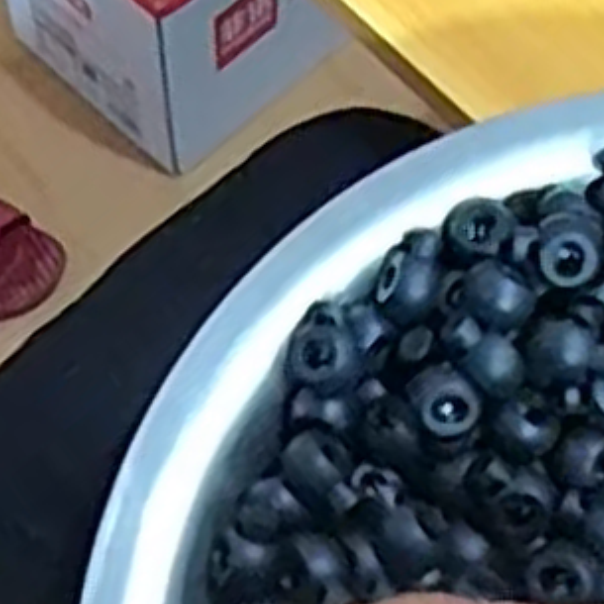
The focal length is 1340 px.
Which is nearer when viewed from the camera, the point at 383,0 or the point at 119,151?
the point at 383,0

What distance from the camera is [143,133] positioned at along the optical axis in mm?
1016

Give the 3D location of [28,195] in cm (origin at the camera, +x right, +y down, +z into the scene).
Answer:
(-21.2, -8.3, 103.2)

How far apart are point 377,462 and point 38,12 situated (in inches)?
30.40

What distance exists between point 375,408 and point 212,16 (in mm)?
624

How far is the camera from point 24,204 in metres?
1.03

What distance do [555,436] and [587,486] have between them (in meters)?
0.01

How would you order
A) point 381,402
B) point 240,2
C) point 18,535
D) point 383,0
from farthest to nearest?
point 240,2 → point 383,0 → point 18,535 → point 381,402

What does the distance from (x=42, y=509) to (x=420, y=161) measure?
0.500 feet

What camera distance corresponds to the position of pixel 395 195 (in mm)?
365

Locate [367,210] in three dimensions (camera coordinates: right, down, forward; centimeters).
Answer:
(1.8, -2.5, 36.5)

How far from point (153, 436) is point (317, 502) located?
45 millimetres

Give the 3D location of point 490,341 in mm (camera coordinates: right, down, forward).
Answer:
(46, 9, 336)

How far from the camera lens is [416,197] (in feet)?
1.20

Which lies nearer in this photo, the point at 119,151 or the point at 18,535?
the point at 18,535

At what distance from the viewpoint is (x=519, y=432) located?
13.34 inches

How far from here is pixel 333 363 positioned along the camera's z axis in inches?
13.48

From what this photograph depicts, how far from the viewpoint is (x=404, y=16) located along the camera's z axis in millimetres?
480

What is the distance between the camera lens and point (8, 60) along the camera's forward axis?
3.622 feet

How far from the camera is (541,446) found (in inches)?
13.38

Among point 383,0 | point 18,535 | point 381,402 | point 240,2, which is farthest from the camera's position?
point 240,2

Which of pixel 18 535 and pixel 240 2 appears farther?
pixel 240 2
